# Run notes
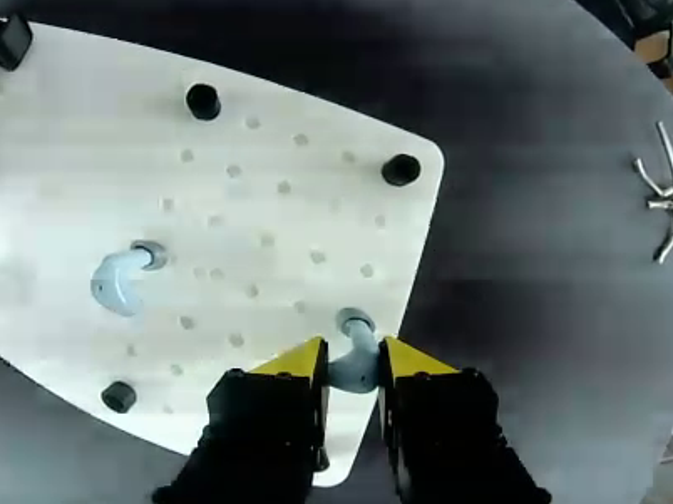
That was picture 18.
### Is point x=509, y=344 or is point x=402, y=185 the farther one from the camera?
point x=509, y=344

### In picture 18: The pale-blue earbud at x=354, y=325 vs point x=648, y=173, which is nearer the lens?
the pale-blue earbud at x=354, y=325

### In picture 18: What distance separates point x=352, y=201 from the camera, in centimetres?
13.5 cm

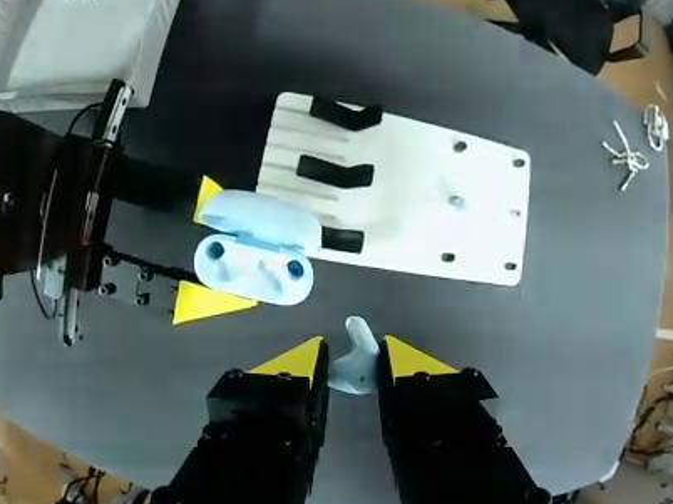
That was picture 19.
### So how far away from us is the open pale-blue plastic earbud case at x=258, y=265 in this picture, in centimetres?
14.0 cm

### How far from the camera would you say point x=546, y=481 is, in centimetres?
39.1 cm

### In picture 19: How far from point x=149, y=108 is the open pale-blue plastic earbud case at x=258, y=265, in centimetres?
29.5 cm

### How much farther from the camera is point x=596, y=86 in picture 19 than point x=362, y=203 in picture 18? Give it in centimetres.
26.4 cm

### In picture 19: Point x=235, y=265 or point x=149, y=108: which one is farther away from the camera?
point x=149, y=108

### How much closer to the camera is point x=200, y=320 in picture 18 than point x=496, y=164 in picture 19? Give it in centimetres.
23.8 cm

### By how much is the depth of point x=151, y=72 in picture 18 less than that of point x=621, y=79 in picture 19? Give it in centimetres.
116.6 cm

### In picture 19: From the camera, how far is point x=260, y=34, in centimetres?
33.7 cm

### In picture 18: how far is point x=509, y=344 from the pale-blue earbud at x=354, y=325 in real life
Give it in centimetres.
9.0 cm

